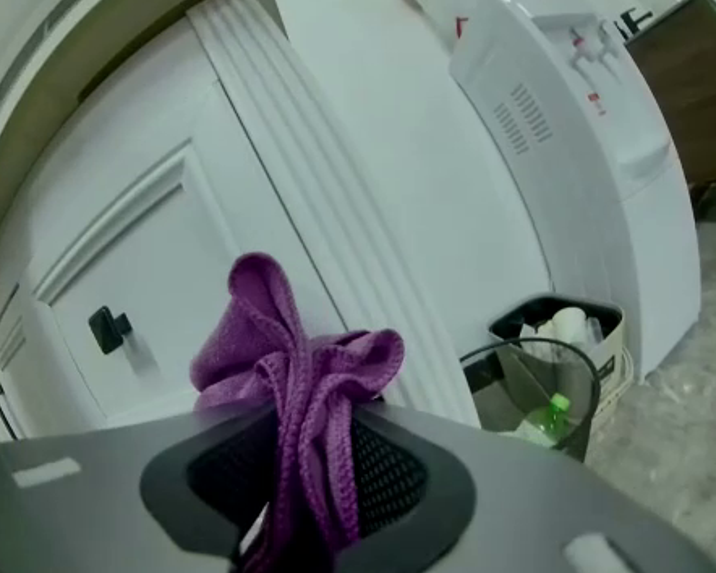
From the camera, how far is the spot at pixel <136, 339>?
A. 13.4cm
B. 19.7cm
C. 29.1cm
A

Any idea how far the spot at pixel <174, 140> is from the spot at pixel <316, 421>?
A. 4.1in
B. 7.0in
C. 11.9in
B

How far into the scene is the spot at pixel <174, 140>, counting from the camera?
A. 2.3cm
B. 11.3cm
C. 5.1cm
B

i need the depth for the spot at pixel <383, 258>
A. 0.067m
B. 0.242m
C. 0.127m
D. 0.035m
C

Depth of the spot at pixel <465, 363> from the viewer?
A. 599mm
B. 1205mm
A

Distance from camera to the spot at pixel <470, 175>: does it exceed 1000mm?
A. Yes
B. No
B

